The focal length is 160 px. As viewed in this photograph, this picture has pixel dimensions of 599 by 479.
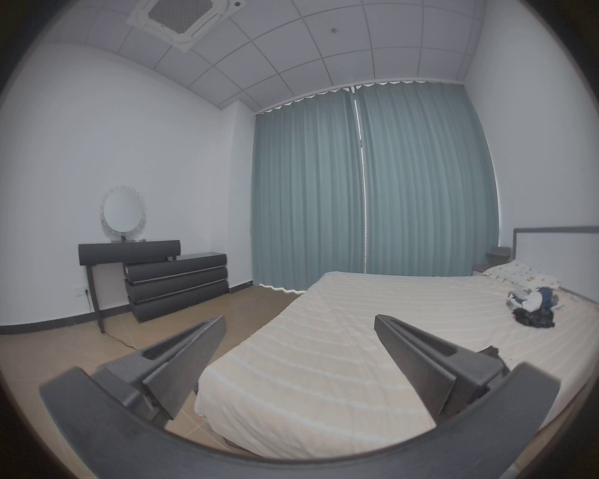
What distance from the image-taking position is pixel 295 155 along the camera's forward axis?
2.086 m

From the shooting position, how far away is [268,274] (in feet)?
7.650

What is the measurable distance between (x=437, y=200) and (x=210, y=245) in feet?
9.476

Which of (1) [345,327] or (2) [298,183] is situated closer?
(1) [345,327]

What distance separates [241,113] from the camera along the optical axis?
204.6 cm

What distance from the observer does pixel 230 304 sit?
1666mm

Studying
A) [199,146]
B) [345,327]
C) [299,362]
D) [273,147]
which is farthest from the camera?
[273,147]

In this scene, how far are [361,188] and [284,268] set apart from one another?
1441 mm

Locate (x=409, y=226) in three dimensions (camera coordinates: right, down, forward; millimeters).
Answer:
(1214, -148, 1575)

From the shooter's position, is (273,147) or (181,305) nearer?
(181,305)

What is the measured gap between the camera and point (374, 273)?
1.748 m

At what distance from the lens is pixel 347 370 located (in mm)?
365

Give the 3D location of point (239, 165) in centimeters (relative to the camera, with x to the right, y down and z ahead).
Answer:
(-85.8, -107.0, 213.3)

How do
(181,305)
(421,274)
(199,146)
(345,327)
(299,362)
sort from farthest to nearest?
(199,146) > (421,274) > (181,305) > (345,327) > (299,362)

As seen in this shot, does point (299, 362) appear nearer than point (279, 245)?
Yes

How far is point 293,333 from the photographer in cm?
56.3

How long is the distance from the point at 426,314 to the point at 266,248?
79.97 inches

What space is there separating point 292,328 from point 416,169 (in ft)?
6.499

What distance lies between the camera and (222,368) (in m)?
0.358

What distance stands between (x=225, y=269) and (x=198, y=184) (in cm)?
119.1

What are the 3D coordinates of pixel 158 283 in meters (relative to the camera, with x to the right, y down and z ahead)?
(-1.352, 0.421, 1.233)

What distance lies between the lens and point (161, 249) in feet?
4.172

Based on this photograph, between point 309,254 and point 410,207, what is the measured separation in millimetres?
1336
